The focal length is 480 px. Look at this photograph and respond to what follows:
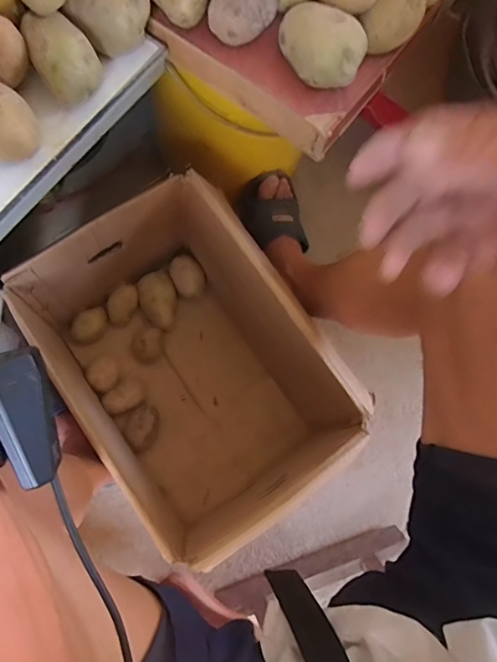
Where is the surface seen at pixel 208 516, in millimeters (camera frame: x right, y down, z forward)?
(-63, 291, 731)

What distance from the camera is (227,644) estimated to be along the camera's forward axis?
1.157ft

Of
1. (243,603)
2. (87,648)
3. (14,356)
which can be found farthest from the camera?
(243,603)

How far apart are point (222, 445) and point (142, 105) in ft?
1.914

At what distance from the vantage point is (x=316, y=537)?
762 millimetres

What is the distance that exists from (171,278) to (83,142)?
0.347 meters

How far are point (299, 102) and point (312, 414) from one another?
18.45 inches

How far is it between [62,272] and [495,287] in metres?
0.504

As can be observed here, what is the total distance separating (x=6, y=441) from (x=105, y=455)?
31.2 cm

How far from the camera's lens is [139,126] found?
0.843m

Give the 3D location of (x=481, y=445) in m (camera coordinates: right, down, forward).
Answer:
(0.173, 0.087, 0.380)

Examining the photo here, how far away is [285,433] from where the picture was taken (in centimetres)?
78.3

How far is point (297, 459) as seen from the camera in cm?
77.9

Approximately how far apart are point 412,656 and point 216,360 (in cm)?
52.3

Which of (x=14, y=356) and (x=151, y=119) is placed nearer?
(x=14, y=356)

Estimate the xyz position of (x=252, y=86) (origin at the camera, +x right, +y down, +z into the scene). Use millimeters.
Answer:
(1, -229, 473)

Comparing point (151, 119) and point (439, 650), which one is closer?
point (439, 650)

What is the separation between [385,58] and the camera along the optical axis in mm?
482

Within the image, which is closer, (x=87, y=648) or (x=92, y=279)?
(x=87, y=648)

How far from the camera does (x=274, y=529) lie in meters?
0.755

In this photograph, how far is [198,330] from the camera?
32.18 inches

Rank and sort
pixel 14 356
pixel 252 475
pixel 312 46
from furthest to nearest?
pixel 252 475
pixel 312 46
pixel 14 356

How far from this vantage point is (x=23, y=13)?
1.393ft
